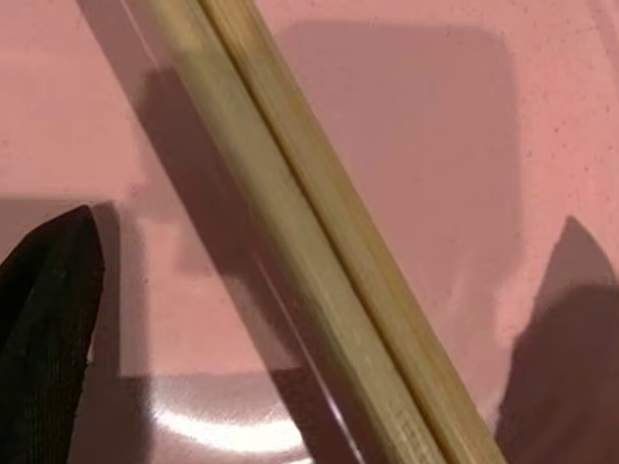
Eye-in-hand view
How far back from the lens is the spot at pixel (x=274, y=307)? Answer: roughly 15.3 centimetres
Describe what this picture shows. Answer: A close-up view shows two pale wooden sticks lying side by side across a shiny pink surface, with a dark gripper finger at the left edge.
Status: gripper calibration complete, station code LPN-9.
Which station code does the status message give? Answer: LPN-9
What distance is the spot at pixel (x=253, y=273) from the camera at? Answer: roughly 15.4 centimetres
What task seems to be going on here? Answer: Picking up or placing chopsticks
How much distance separates the camera from the point at pixel (x=565, y=112)? Answer: roughly 16.9 centimetres
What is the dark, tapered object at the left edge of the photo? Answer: It looks like one of the gripper's fingers.
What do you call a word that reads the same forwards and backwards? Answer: A palindrome
So how far away from us is the spot at pixel (x=528, y=420) in this picture? Answer: roughly 15.4 centimetres
